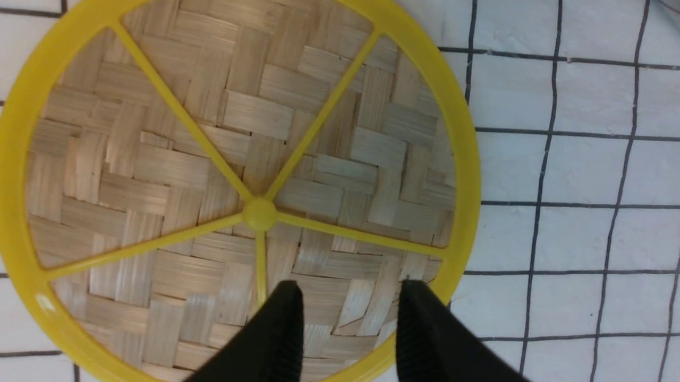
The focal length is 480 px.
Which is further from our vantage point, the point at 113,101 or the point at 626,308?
the point at 626,308

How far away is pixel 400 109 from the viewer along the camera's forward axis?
0.720ft

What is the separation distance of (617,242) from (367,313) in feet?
0.507

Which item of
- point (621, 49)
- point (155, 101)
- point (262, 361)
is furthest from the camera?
point (621, 49)

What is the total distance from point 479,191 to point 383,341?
0.089m

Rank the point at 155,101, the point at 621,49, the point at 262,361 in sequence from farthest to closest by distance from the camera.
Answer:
the point at 621,49 > the point at 155,101 > the point at 262,361

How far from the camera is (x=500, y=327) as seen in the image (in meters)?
0.270

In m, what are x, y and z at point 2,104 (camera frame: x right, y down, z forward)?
(-0.146, -0.040, 0.207)

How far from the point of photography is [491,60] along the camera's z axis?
0.801 ft

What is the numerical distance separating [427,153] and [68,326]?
0.178 metres

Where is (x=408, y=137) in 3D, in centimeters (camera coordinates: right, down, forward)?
(3.1, -2.7, 22.1)

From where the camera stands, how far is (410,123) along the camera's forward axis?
0.727ft

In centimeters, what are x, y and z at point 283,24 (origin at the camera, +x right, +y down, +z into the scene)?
(-2.5, -7.4, 20.6)

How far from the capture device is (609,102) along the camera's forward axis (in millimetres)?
259

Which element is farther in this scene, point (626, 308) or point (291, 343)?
point (626, 308)

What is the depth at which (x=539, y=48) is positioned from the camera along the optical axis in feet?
0.813

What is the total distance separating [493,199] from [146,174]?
0.564ft

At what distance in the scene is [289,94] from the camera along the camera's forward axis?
0.204 m

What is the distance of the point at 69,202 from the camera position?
7.85 inches

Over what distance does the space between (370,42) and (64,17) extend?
5.00 inches

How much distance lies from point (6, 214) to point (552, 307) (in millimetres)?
275

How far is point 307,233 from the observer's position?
0.684ft

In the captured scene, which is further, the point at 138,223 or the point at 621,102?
the point at 621,102
